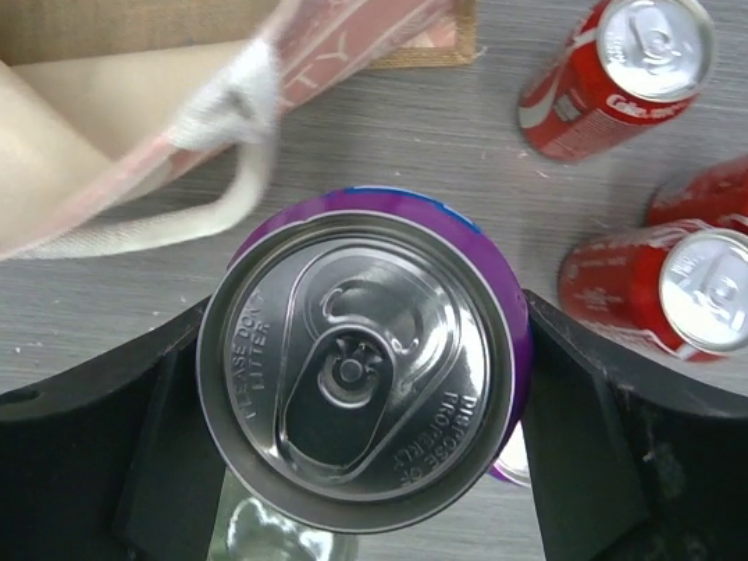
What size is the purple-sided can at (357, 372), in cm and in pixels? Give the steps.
True size ~ 6.2 cm
Edge pixels: (281, 512), (448, 208)
Size in the image = sqrt((448 - 281)**2 + (512 - 208)**2) = 347 px
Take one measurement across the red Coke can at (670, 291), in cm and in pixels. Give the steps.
True size ~ 5.9 cm
Edge pixels: (656, 348), (689, 220)
Size in the image = sqrt((689 - 656)**2 + (348 - 220)**2) = 132 px
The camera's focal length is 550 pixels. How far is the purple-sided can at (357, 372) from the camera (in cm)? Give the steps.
Distance from the camera = focal length * true size / size in the image = 550 * 6.2 / 347 = 9.8 cm
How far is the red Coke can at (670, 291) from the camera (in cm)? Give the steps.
Distance from the camera = focal length * true size / size in the image = 550 * 5.9 / 132 = 24.6 cm
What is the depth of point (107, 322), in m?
0.332
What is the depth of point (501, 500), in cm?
33.1
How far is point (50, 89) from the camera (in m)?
0.328
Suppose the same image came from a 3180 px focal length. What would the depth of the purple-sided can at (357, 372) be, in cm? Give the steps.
Distance from the camera = focal length * true size / size in the image = 3180 * 6.2 / 347 = 56.8 cm
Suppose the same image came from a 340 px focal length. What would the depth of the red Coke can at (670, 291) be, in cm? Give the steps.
Distance from the camera = focal length * true size / size in the image = 340 * 5.9 / 132 = 15.2 cm
